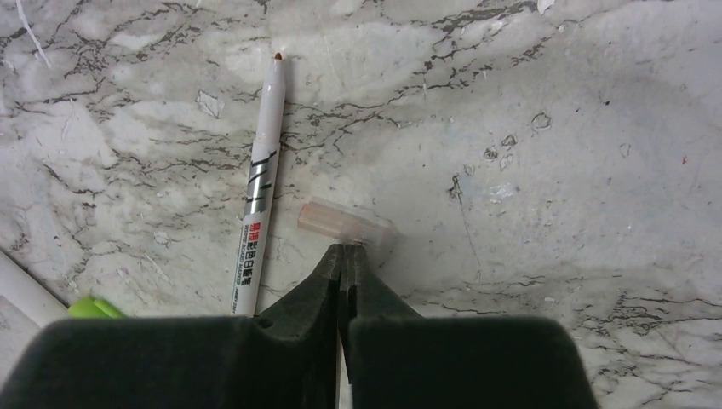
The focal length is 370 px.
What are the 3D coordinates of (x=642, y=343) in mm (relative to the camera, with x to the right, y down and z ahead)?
(108, 53, 141)

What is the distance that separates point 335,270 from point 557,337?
83mm

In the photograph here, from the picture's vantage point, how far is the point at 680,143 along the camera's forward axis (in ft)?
0.383

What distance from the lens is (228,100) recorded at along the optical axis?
0.461ft

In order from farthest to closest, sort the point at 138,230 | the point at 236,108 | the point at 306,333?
the point at 138,230 → the point at 236,108 → the point at 306,333

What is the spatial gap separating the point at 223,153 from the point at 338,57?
0.060 meters

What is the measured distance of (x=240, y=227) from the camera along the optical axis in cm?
15.8

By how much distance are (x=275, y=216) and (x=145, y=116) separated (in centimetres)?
6.7

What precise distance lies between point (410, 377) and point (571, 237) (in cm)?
12.5

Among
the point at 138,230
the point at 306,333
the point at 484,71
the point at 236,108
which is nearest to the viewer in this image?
the point at 306,333

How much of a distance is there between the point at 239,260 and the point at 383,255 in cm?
5.9

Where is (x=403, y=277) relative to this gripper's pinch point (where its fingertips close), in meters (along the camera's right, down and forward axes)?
(0.023, 0.010, 0.002)

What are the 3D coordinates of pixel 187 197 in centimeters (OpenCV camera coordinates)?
(-7.6, -0.4, 15.8)

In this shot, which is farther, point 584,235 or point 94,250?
point 94,250

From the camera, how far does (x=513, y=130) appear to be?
12.5cm

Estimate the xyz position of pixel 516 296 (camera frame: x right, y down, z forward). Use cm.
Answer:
(6.0, 3.5, 14.5)

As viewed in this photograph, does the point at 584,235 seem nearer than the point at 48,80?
Yes

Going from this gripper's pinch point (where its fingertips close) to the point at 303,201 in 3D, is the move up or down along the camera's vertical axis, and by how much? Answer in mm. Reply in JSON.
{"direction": "up", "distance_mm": 21}

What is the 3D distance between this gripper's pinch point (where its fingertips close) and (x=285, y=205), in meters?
0.031

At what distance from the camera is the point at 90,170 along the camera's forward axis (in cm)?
16.4

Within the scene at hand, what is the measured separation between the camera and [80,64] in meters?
0.147

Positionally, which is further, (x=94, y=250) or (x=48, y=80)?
(x=94, y=250)

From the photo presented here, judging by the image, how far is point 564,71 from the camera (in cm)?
11.6

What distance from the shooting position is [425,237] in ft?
0.471

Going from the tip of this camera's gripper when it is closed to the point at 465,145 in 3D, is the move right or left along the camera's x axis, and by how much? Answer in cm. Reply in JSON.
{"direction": "right", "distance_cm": 4.2}

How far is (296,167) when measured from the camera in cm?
14.4

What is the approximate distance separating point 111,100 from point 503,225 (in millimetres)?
164
